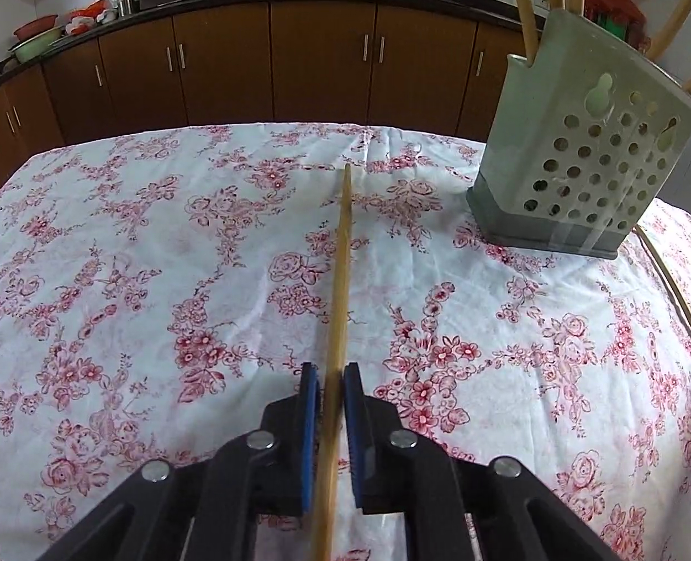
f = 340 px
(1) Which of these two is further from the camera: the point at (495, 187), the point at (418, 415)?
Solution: The point at (495, 187)
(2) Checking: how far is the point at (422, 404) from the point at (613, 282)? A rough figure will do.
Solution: 7 in
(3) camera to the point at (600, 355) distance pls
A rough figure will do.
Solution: 6 in
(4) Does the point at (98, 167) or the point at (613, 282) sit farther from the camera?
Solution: The point at (98, 167)
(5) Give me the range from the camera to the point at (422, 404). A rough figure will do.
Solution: 5 in
